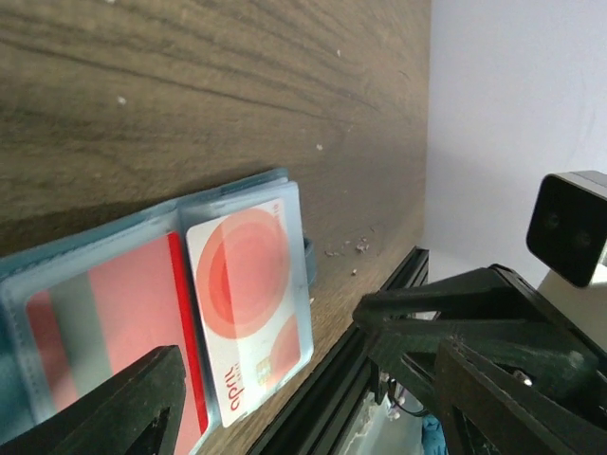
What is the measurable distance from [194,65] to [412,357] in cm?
14.9

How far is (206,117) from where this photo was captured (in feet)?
0.494

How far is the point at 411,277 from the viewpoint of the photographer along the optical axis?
593mm

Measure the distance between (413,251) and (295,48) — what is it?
0.476 meters

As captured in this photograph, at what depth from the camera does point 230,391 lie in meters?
0.150

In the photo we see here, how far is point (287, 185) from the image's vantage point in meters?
0.173

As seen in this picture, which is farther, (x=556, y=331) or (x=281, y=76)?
(x=281, y=76)

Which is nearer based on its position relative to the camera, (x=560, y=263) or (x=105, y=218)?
(x=105, y=218)

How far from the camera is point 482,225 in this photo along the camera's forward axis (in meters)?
0.695

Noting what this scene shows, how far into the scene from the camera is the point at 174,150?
0.447 ft

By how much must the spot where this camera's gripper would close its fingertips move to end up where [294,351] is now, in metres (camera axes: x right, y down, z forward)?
(-0.007, 0.026, 0.091)

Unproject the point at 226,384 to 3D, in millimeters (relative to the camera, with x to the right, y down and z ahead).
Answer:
(-32, 61, 148)

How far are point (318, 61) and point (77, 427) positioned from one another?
0.779ft

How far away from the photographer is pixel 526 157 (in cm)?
64.5

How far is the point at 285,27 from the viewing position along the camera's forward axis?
20.2cm

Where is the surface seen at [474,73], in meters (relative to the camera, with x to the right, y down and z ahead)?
(0.297, -0.280, 0.654)

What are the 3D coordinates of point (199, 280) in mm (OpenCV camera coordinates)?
(-39, 18, 134)

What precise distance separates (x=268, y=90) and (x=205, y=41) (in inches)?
1.94

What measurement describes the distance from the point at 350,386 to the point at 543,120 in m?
0.564

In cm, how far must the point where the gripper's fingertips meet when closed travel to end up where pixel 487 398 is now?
4.3

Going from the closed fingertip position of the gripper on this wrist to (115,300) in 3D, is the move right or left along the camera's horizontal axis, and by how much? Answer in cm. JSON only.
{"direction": "left", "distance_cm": 5.4}

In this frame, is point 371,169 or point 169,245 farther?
point 371,169

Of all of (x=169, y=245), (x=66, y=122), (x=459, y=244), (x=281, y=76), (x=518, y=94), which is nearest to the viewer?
(x=66, y=122)

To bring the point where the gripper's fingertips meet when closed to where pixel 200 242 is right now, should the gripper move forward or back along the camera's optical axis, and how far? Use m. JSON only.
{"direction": "forward", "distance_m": 0.037}

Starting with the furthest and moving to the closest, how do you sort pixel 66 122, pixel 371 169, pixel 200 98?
pixel 371 169
pixel 200 98
pixel 66 122

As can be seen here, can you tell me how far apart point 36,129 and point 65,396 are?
0.224 feet

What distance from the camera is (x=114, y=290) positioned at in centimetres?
10.2
